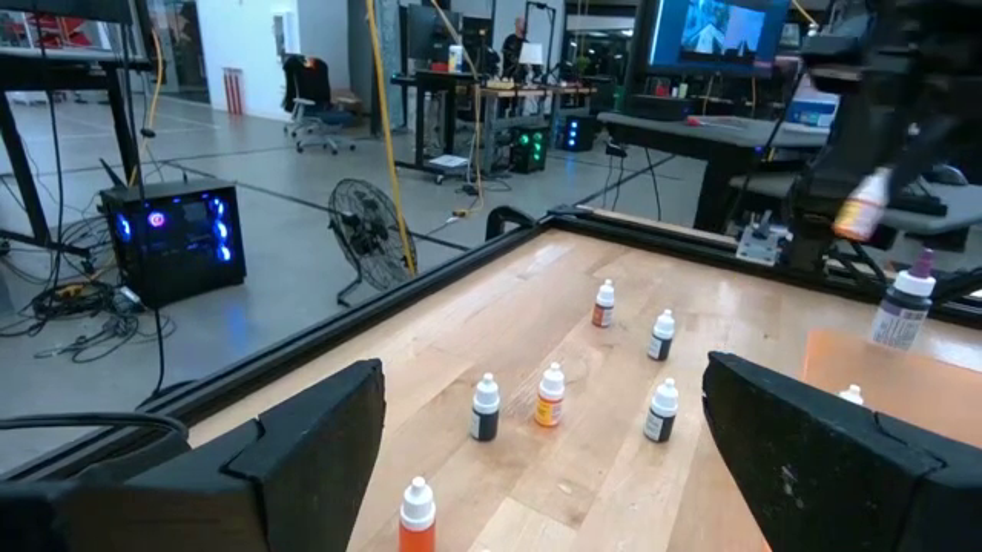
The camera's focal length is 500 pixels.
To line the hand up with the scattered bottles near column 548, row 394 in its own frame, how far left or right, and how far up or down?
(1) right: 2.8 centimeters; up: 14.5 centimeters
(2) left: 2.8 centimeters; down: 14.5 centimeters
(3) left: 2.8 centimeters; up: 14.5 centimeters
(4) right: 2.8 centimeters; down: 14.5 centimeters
(4)
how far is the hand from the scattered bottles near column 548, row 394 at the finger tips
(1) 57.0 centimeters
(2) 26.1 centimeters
(2)
